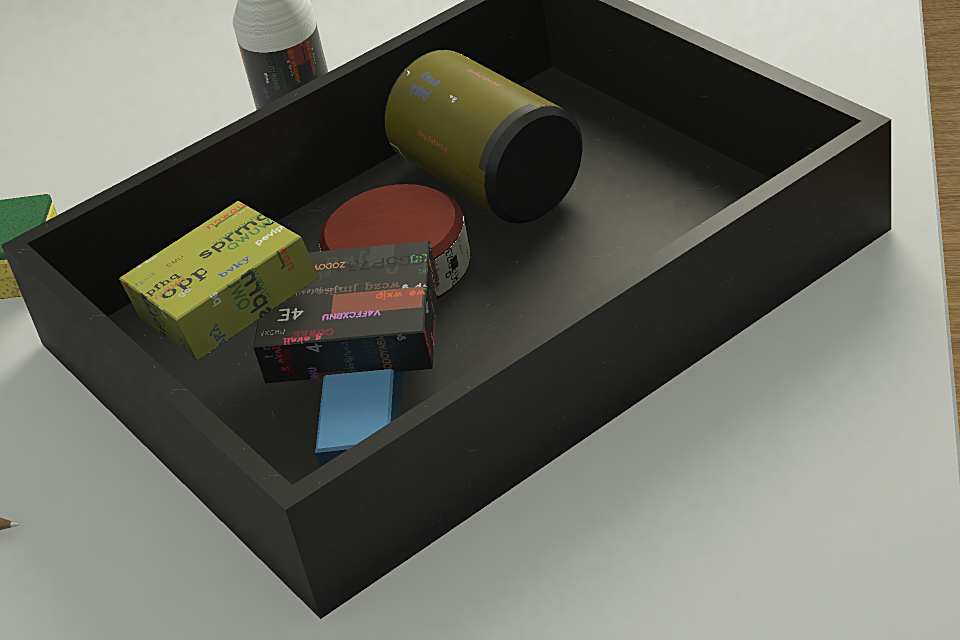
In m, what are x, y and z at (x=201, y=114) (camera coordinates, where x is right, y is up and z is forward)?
(-0.193, 0.143, 1.195)

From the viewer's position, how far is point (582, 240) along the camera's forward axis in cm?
101.2

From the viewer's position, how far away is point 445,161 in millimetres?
1021

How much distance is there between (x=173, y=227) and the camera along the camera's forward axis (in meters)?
1.028

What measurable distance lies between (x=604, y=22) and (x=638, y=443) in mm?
328

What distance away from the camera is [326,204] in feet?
3.549

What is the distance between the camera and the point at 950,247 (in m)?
2.145

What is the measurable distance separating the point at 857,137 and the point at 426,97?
0.261 metres

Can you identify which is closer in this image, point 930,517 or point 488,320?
point 930,517

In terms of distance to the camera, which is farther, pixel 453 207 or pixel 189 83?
pixel 189 83

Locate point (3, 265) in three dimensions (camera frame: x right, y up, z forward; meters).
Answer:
(-0.289, 0.033, 1.043)

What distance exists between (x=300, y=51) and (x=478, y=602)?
1.422 feet

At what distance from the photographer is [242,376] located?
0.964 meters

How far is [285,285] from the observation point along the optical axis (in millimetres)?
905

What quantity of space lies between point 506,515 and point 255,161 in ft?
1.018

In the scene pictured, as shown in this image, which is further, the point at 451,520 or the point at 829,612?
the point at 451,520

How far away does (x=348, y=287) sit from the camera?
0.923 m
